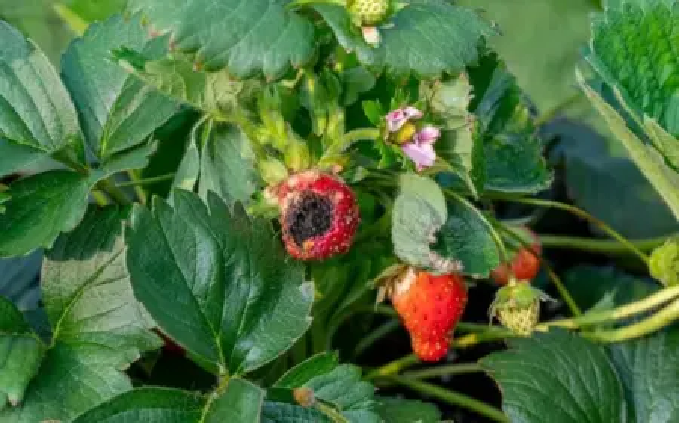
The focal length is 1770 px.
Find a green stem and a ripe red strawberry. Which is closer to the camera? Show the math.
Green stem: pixel (580, 215), depth ≈ 79.0 cm
Ripe red strawberry: pixel (429, 310), depth ≈ 68.8 cm
Comparison: 68.8 < 79.0
Closer to the camera: ripe red strawberry
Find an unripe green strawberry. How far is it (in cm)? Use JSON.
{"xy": [518, 308], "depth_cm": 70.1}
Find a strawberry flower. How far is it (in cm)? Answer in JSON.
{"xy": [414, 136], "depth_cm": 64.8}
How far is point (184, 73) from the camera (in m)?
0.65
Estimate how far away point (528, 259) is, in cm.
75.2
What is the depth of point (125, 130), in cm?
69.5
